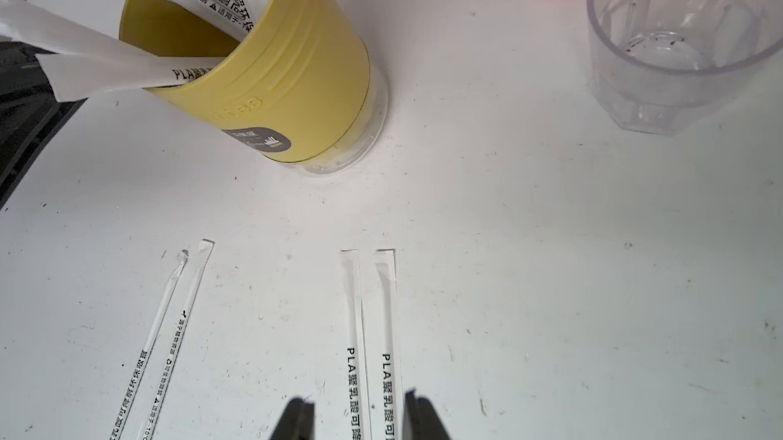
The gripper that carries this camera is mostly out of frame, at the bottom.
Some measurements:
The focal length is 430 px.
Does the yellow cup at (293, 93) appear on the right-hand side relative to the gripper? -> Nope
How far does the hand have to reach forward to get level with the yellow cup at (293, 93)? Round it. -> 17 centimeters
